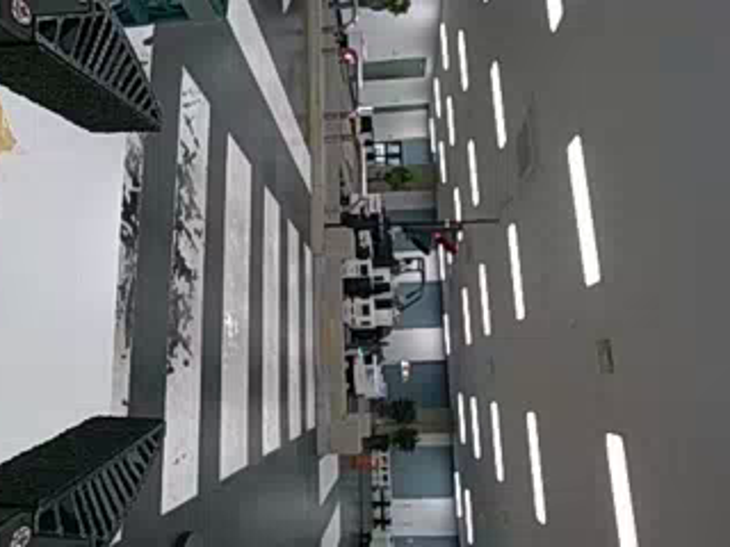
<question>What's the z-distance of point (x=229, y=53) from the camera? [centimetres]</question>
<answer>It's 344.4 centimetres away.</answer>
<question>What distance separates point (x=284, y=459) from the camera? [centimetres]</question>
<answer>I'd say 445.4 centimetres.</answer>
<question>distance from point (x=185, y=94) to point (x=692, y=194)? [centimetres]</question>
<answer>It's about 280.1 centimetres.</answer>
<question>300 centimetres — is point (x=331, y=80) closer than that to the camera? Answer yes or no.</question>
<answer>No.</answer>
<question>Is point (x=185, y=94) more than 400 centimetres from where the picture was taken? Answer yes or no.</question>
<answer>No.</answer>
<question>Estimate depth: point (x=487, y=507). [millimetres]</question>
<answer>About 9221 millimetres from the camera.</answer>
